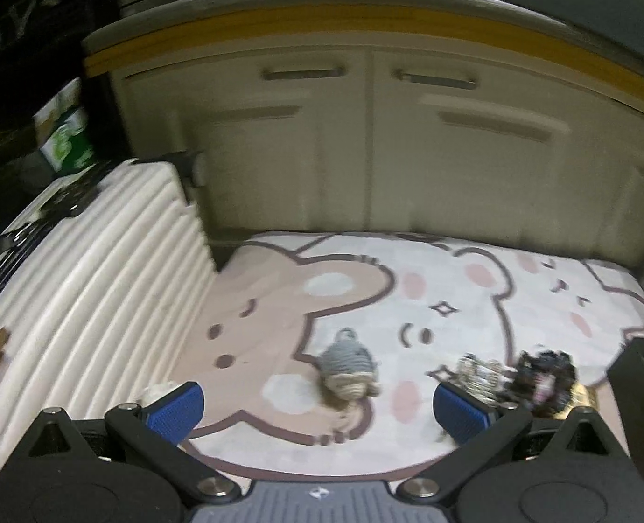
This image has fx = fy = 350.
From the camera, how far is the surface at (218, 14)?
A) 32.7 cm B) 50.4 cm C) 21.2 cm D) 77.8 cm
A)
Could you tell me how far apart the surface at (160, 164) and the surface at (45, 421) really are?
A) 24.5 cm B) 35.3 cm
B)
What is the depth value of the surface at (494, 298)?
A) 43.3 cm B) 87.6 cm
A)
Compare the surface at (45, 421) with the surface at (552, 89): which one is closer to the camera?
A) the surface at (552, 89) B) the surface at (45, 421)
B)
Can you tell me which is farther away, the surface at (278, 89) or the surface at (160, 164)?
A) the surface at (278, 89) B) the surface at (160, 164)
A)
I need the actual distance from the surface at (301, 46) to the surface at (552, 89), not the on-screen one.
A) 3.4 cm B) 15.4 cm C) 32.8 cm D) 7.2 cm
C)
